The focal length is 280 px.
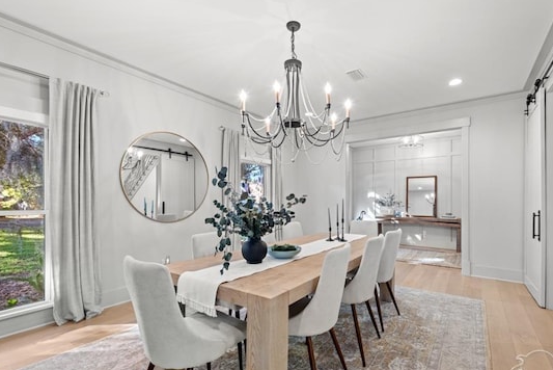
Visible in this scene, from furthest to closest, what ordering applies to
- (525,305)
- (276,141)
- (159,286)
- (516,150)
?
(276,141) → (516,150) → (525,305) → (159,286)

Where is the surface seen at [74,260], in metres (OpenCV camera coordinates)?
(-1.99, 0.76, 2.87)

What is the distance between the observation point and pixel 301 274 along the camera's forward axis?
5.70 ft

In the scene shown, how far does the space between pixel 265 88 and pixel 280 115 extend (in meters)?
1.84

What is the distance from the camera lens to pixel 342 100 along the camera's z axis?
14.2ft

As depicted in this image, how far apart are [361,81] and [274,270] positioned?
2.85 m

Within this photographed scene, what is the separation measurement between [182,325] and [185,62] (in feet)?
9.54

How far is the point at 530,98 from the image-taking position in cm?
345

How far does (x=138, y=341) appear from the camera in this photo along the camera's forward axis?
2411 mm

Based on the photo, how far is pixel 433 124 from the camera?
4501 millimetres

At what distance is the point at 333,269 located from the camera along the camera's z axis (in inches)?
63.3

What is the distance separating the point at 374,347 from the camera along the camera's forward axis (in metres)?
2.16

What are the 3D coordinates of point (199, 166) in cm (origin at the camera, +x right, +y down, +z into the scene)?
(-111, -25, 419)

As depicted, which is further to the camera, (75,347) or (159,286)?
(75,347)

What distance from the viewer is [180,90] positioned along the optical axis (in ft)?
13.1

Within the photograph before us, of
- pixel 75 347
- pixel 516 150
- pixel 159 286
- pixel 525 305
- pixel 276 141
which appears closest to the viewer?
pixel 159 286

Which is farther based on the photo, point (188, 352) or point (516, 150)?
point (516, 150)

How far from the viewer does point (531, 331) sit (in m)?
2.35

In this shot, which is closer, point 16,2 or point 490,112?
point 16,2

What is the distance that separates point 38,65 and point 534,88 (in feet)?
17.9

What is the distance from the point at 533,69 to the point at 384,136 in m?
2.17

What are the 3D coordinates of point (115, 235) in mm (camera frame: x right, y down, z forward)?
(-1830, 589, 3305)

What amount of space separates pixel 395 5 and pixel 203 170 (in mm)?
3097
